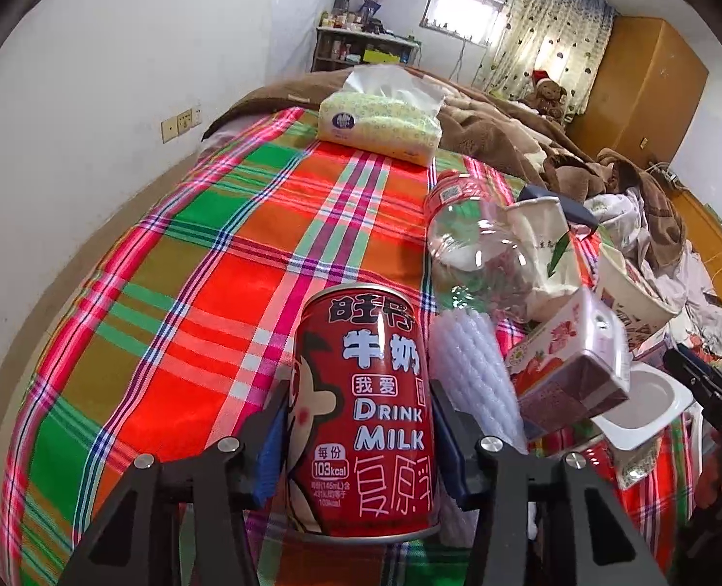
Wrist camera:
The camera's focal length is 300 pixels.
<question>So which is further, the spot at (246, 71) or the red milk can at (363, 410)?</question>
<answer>the spot at (246, 71)</answer>
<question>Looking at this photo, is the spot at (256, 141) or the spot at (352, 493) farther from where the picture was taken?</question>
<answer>the spot at (256, 141)</answer>
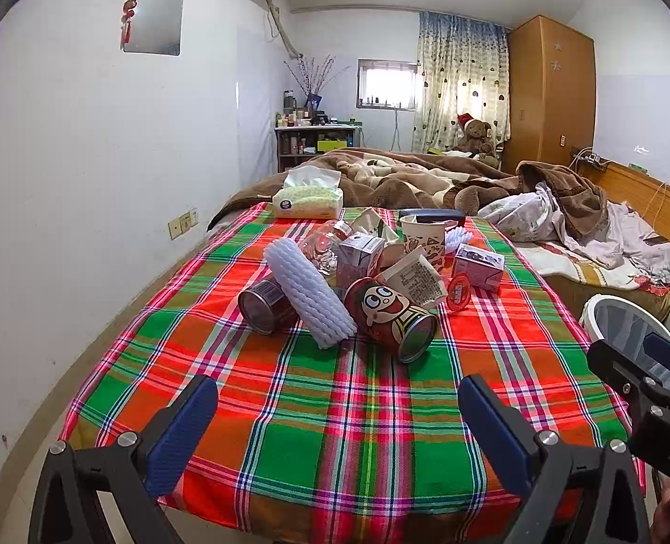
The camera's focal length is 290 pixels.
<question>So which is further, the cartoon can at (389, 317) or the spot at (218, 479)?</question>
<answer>the cartoon can at (389, 317)</answer>
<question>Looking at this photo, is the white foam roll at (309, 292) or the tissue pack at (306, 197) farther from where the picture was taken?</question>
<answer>the tissue pack</answer>
